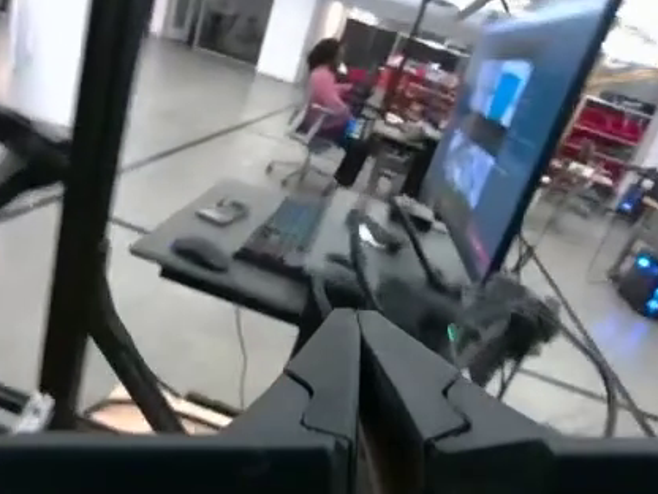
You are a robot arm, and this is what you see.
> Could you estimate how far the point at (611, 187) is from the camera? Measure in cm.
about 556.8 cm
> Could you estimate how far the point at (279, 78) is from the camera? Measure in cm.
about 600.5 cm
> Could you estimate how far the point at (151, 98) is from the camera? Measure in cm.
about 538.5 cm
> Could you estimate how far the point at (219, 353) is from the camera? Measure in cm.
about 228.7 cm
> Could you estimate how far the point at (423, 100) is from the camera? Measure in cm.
about 495.1 cm
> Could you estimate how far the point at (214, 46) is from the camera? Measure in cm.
about 607.5 cm
